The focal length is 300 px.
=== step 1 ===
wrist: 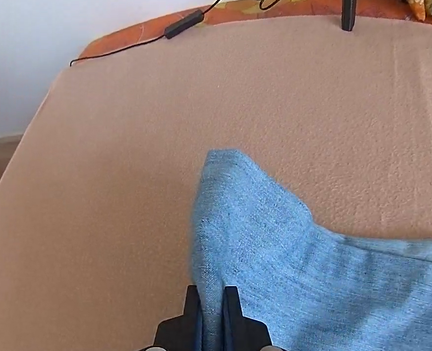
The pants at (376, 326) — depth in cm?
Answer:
13.4 cm.
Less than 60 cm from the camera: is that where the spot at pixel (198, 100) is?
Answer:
Yes.
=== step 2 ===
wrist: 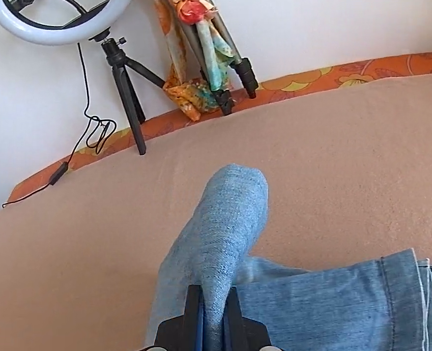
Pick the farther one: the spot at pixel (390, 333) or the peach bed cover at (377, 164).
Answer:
The peach bed cover at (377, 164).
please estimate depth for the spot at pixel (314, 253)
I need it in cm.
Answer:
27.7 cm.
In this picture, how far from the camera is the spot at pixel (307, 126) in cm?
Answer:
41.1 cm.
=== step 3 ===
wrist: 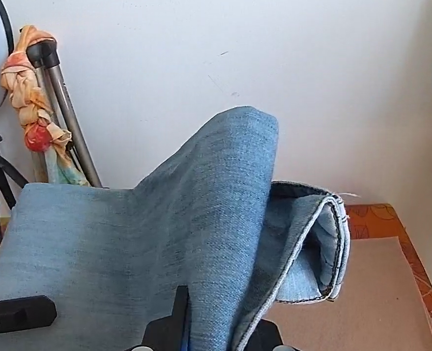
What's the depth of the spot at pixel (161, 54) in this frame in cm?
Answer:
35.2 cm.
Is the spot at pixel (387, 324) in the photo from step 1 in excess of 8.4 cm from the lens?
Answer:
Yes.
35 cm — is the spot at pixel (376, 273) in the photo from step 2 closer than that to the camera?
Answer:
Yes.
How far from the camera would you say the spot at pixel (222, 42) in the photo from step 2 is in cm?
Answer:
41.2 cm.
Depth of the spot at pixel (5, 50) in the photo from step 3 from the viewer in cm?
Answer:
27.3 cm.
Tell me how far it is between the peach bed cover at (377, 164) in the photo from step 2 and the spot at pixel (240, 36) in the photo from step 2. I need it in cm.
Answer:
30.3 cm.
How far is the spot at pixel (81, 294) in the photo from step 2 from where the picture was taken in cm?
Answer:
35.8 cm.
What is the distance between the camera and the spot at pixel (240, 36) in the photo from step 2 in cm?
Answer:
47.4 cm.
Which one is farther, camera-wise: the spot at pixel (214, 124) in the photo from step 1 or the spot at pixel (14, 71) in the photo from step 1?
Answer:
The spot at pixel (14, 71) in the photo from step 1.
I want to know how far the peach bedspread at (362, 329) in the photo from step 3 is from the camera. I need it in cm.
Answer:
26.8 cm.
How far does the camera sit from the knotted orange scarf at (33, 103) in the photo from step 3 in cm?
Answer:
29.1 cm.
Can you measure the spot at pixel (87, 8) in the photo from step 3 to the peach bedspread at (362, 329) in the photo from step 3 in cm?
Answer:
49.7 cm.
